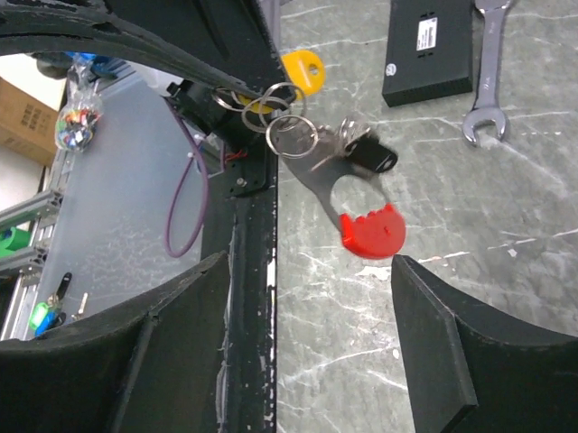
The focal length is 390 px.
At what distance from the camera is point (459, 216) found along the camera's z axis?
378 mm

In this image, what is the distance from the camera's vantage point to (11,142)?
2461mm

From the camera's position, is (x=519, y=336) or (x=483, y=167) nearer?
(x=519, y=336)

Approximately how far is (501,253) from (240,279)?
0.300m

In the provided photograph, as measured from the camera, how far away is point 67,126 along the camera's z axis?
2.846 feet

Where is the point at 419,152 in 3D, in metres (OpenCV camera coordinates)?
(0.147, -0.073, 0.429)

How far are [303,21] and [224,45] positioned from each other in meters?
0.523

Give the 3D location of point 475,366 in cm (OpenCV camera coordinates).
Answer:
(3.1, 2.5, 6.3)

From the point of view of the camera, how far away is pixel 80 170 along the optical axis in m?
0.823

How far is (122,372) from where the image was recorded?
0.075m

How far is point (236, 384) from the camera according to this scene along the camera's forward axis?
442 mm

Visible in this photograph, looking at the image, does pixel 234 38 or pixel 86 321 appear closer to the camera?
pixel 86 321

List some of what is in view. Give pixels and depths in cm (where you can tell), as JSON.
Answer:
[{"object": "rings", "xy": [284, 129]}, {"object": "silver wrench", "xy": [488, 74], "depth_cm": 41.1}, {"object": "black box", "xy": [428, 38], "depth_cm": 45.0}, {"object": "red strip", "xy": [372, 233]}, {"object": "dark-headed key", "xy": [376, 156]}]

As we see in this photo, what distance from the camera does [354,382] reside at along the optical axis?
1.225 feet

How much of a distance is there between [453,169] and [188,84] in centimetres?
31.3

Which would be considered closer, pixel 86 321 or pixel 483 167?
pixel 86 321

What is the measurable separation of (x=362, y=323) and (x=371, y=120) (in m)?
0.248

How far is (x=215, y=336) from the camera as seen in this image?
0.436 feet
